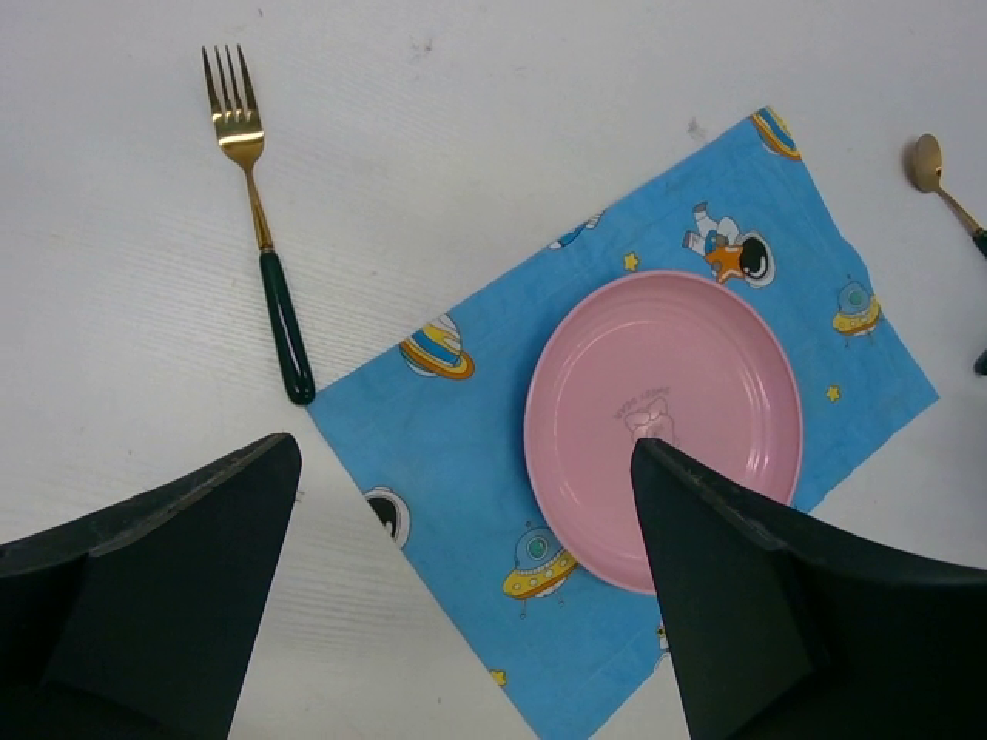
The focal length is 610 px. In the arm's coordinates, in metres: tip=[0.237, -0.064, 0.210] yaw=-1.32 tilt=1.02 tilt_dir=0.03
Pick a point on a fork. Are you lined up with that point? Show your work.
Fork: at (278, 301)
Spot straight below the gripper: (363, 441)
Offset right in the image ≈ -0.047 m
Offset up in the image ≈ 0.074 m
Image right, in the arm's axes = (cos(yaw), sin(yaw)) = (cos(-1.32), sin(-1.32)) = (0.248, -0.969)
Image up, in the arm's axes = (-sin(yaw), cos(yaw)) = (0.969, 0.248)
Move = offset right × image right + offset up × image up = -0.047 × (0.248, -0.969) + 0.074 × (0.969, 0.248) = (0.060, 0.064) m
Goal = tip + move = (0.237, -0.064) + (0.060, 0.064) = (0.297, 0.000) m
Distance to move = √(0.060² + 0.064²) = 0.088 m
Lined up (within 0.02 m)? 0.088 ≥ 0.02, so no
